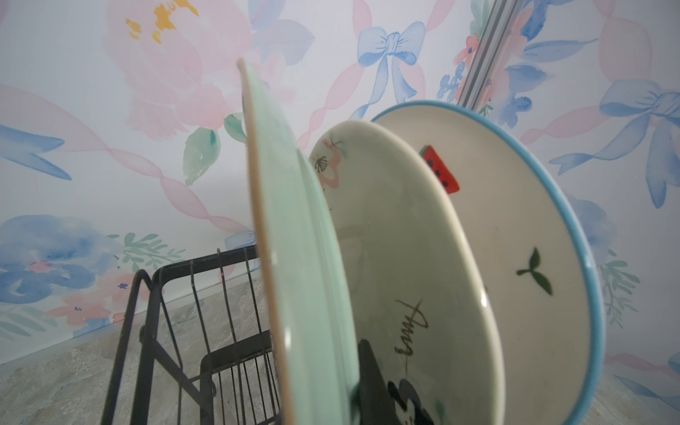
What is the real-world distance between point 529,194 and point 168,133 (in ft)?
1.281

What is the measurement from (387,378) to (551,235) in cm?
10.7

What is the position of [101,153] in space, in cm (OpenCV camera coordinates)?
(-29.2, -7.6, 29.8)

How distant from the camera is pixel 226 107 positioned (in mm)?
340

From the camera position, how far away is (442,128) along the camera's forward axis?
127 mm

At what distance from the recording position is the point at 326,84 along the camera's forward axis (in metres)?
0.392

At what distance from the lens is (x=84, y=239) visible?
339 mm

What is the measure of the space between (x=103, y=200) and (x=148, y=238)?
0.079 meters

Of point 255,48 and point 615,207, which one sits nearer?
point 255,48

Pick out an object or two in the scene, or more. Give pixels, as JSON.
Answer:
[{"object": "cream floral plate", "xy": [397, 239]}]

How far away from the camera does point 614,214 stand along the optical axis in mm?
411

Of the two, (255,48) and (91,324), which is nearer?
(255,48)

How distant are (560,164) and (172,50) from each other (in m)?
0.656

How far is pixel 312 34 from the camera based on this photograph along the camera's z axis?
34.3cm

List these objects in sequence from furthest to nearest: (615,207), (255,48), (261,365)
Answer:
(615,207) → (261,365) → (255,48)

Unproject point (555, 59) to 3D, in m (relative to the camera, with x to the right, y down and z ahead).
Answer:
(0.397, -0.266, 0.427)

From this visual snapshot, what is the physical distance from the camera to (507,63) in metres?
0.491

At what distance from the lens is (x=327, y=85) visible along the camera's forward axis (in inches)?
15.52
